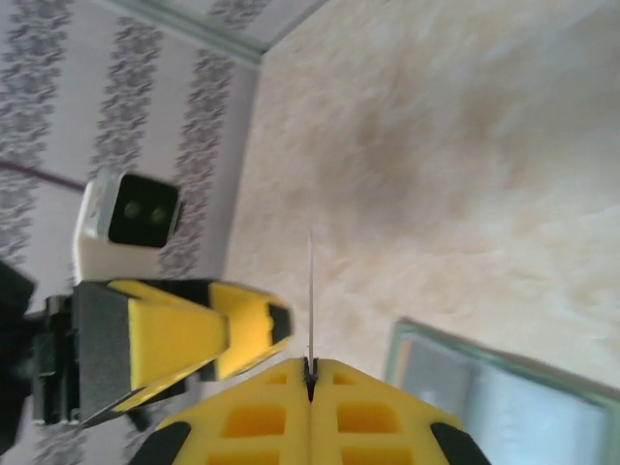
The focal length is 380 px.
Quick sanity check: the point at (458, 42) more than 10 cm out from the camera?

Yes.

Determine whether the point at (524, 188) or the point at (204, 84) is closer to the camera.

The point at (524, 188), I think.

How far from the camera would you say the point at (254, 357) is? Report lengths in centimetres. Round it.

About 21 cm from the camera.

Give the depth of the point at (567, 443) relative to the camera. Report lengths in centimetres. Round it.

About 19 cm.

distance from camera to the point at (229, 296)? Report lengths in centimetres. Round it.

It's 22 cm away.

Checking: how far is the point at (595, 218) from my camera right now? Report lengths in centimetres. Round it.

20 cm, roughly.

